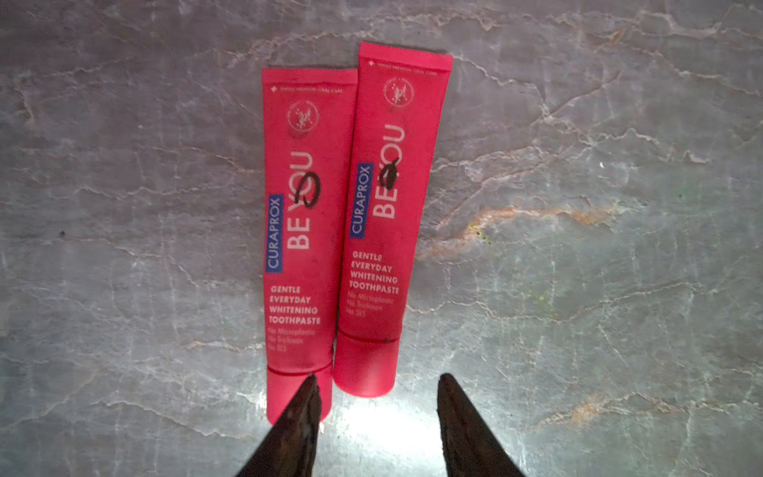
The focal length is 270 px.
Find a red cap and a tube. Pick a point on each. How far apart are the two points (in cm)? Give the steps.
Red cap: pixel (366, 360), depth ≈ 11.2 cm
Tube: pixel (401, 76), depth ≈ 12.9 cm
Offset across the image ≈ 12.1 cm
Depth offset = 12.9 − 11.2 = 1.7 cm
Distance = √(offset across the image² + depth offset²) = √(12.1² + 1.7²) = 12.2 cm
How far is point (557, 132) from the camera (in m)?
0.140
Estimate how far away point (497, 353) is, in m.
0.143
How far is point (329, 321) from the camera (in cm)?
11.7
